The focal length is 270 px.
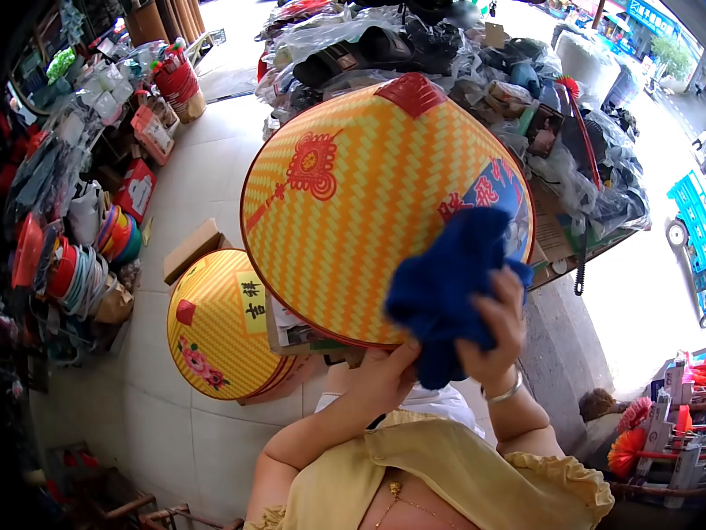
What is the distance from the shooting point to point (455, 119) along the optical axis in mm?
216

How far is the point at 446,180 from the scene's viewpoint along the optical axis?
0.222m

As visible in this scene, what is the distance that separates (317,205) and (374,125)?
9.3 cm

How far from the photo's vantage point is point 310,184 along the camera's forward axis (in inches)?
10.05

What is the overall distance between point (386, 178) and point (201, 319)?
507 millimetres

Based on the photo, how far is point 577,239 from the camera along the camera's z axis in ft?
1.430

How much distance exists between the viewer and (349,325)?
0.906 feet

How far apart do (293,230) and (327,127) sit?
4.36 inches

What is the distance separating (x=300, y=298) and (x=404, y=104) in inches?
8.48

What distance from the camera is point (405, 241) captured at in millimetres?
240

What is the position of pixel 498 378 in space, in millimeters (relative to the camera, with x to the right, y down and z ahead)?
(152, 122, 240)

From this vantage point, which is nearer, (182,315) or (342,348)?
(342,348)

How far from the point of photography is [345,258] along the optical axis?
0.840 ft

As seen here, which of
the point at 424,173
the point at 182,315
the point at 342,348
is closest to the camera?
the point at 424,173

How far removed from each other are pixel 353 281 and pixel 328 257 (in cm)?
3.3

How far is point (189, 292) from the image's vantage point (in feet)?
1.828

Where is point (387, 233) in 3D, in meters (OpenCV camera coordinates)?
(0.031, -0.028, 0.239)

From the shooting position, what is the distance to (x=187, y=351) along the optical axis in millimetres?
542

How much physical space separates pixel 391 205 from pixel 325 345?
259 millimetres

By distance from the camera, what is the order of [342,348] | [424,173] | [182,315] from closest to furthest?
1. [424,173]
2. [342,348]
3. [182,315]

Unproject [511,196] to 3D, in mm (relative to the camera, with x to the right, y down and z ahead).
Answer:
(188, -81, 276)

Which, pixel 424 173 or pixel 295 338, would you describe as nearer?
pixel 424 173
